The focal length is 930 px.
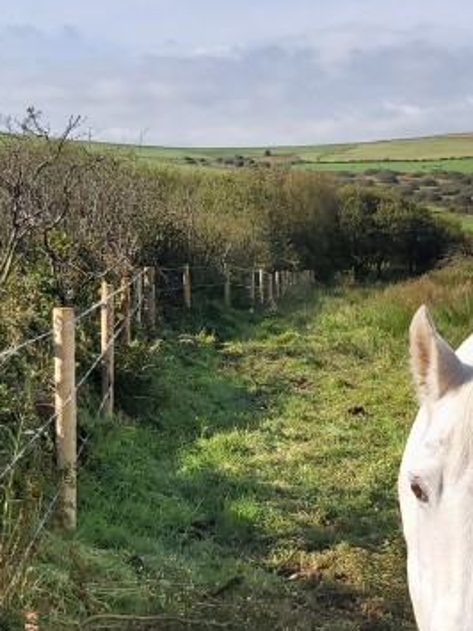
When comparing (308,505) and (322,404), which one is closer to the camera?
(308,505)

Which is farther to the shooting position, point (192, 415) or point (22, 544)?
point (192, 415)

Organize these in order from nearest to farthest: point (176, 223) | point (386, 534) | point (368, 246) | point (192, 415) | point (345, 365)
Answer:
point (386, 534) < point (192, 415) < point (345, 365) < point (176, 223) < point (368, 246)

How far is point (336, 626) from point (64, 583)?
1568 millimetres

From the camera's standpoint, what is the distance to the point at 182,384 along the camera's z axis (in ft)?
39.6

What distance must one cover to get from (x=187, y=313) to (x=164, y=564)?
14.7 m

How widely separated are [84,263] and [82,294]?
106cm

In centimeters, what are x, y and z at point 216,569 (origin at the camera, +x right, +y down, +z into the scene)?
(-13, 157, 562)

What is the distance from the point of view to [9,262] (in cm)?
817

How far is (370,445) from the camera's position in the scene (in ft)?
30.5

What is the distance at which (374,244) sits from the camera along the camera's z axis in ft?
130

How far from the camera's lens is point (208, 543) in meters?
6.19

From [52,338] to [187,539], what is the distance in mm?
1795

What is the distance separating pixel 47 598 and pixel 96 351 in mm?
5271

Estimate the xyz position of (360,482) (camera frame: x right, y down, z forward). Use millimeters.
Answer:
(1053, 1424, 7814)

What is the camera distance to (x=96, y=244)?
12532 mm

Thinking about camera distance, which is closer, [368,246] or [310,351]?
[310,351]

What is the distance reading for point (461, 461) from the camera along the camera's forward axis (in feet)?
8.54

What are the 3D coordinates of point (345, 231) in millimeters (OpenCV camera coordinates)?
(4559, -3410, 39356)

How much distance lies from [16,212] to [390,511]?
4.21 meters

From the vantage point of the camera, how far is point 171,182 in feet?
101

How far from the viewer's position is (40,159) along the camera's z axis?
13.5m

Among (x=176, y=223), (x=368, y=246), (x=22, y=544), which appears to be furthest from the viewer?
(x=368, y=246)
